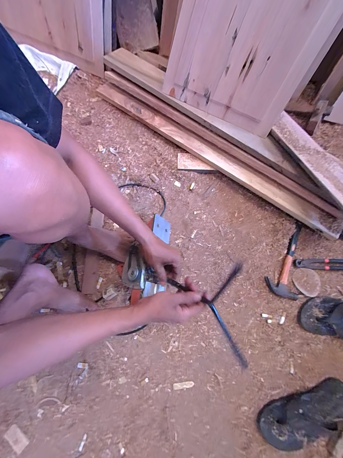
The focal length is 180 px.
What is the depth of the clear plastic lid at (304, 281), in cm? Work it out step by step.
Endpoints: (292, 281), (320, 281)
Real size ≈ 9.3 cm
Size in pixels = 320 - 292 = 28 px
Distance from the camera = focal length · real size / size in pixels = 180 · 9.3 / 28 = 59.8 cm
